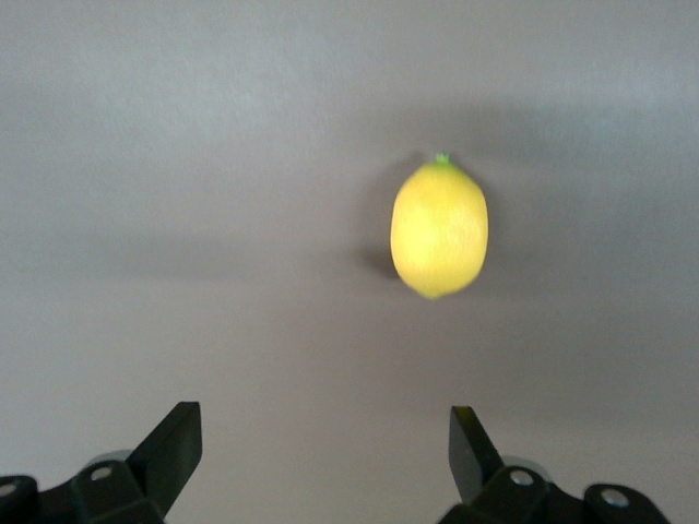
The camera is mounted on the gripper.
pixel (264, 107) observed depth: 28.9 centimetres.
range to pixel (239, 480): 40.5 centimetres.
pixel (307, 334) depth: 34.8 centimetres.
pixel (339, 37) camera distance: 27.2 centimetres.
est. distance pixel (307, 334) to pixel (63, 300): 20.3 centimetres.
pixel (280, 323) distance from viewpoint: 34.5 centimetres.
camera range to pixel (63, 300): 34.6 centimetres.
Distance (pixel (280, 323), pixel (339, 37)): 21.4 centimetres.
